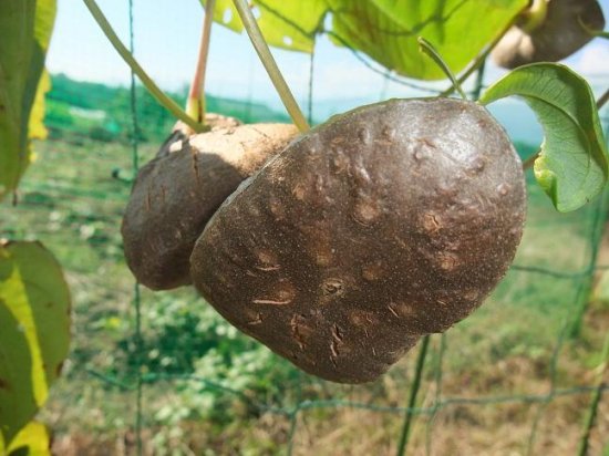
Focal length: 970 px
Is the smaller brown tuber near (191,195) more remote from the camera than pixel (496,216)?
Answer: yes
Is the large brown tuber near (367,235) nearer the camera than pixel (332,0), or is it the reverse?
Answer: The nearer to the camera, of the large brown tuber near (367,235) and pixel (332,0), is the large brown tuber near (367,235).
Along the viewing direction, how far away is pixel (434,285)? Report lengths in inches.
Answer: The distance between the lens and pixel (434,285) is 11.2 in.
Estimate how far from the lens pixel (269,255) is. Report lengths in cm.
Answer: From the viewpoint of this photo, pixel (269,255) is 29.0 cm away.
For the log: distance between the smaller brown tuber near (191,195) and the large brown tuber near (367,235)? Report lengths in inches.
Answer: The Euclidean distance from the smaller brown tuber near (191,195) to the large brown tuber near (367,235) measures 3.1 in.
